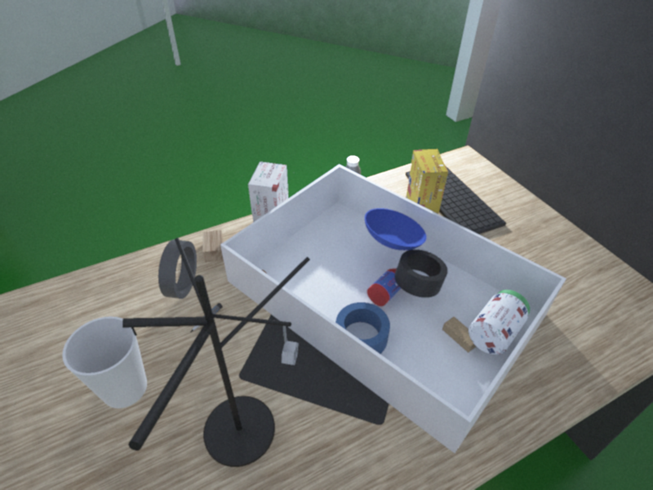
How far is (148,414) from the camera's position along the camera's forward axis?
46.8 cm

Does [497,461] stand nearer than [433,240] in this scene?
Yes

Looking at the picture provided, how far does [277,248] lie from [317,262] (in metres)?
0.111

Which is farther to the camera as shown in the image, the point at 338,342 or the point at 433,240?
the point at 433,240

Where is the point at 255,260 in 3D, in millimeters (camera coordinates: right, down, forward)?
(-170, 38, 1134)

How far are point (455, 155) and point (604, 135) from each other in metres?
0.456

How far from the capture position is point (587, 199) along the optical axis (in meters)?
1.193

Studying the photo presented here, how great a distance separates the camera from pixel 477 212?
1.259m

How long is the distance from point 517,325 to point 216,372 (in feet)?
1.959

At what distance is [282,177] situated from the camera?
113.3cm

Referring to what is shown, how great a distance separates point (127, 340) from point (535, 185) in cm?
113.9

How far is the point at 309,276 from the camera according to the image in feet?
3.633

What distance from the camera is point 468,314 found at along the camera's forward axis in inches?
40.66

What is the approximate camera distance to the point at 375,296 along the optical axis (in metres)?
1.033

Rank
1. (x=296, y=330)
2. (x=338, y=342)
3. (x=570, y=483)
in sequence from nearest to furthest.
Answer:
(x=338, y=342), (x=296, y=330), (x=570, y=483)

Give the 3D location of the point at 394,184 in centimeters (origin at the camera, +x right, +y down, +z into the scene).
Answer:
(19.9, -17.7, 137.2)

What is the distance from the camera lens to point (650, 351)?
975 millimetres
